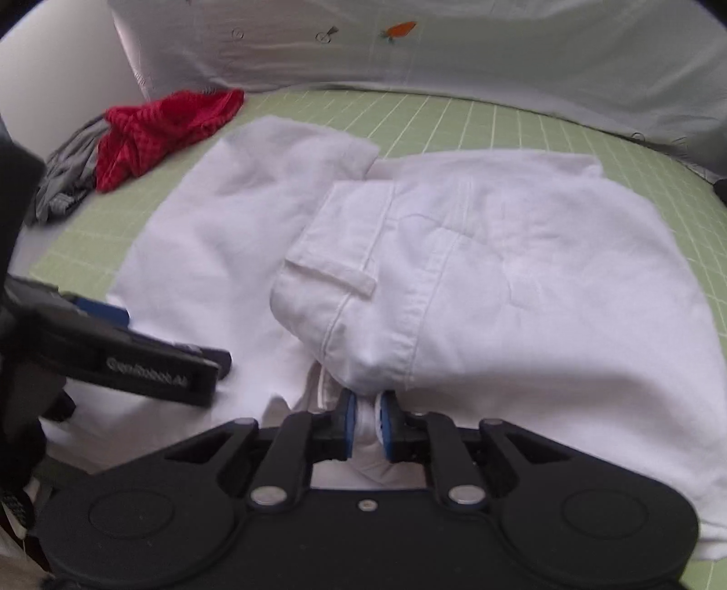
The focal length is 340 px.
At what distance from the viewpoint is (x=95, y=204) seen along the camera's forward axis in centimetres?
40.3

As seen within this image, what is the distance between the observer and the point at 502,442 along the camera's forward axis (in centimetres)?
7.5

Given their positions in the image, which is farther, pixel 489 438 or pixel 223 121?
pixel 223 121

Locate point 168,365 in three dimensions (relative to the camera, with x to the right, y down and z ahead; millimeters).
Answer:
(-84, 20, 122)

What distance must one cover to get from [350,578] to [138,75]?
1.060 metres

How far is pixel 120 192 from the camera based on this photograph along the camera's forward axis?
0.405m

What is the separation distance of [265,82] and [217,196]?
47.8cm

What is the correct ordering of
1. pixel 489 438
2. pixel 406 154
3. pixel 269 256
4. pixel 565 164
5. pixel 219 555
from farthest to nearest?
pixel 406 154, pixel 565 164, pixel 269 256, pixel 489 438, pixel 219 555

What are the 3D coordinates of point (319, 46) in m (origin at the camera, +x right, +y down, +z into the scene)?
(-0.095, -0.495, 0.474)

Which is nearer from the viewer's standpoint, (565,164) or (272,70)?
(565,164)

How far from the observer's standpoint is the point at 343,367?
0.407 ft

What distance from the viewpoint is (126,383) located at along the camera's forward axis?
0.103 m

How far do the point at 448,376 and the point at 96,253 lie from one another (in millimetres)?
429

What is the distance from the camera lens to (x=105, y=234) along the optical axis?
13.19 inches

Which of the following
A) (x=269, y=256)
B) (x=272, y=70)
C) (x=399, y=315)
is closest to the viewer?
(x=399, y=315)

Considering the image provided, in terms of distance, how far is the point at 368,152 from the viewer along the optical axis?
0.270m

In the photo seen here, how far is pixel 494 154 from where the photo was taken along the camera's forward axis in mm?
275

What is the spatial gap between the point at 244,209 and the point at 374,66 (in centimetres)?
44.4

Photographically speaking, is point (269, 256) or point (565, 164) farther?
point (565, 164)

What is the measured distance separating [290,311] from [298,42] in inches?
24.40

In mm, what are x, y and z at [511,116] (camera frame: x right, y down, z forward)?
(222, -316, 437)

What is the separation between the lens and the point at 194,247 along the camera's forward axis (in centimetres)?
24.6

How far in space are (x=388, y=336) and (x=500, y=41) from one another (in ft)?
1.836
